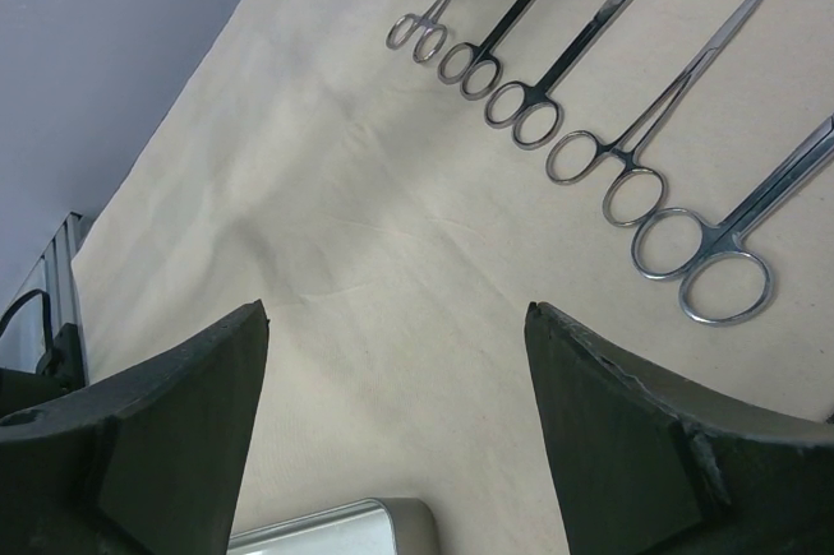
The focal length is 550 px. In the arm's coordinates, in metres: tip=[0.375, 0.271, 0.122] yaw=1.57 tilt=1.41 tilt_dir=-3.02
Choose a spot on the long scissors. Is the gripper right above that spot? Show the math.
Long scissors: pixel (819, 147)
Spot straight below the gripper: (555, 389)
Error right in the image ≈ 0.112 m
Error up in the image ≈ 0.070 m
Image right, in the arm's axes = (cos(yaw), sin(yaw)) = (cos(1.57), sin(1.57)) = (0.001, 1.000)
Image up, in the arm's axes = (-sin(yaw), cos(yaw)) = (-1.000, 0.001)
Move = error right × image right + error up × image up = 0.112 × (0.001, 1.000) + 0.070 × (-1.000, 0.001) = (-0.070, 0.112) m
Goal = tip + move = (0.375, 0.271) + (-0.070, 0.112) = (0.305, 0.383) m
Length of the move = √((-0.070)² + 0.112²) = 0.132 m
Lined up (within 0.02 m)? 0.132 ≥ 0.02, so no
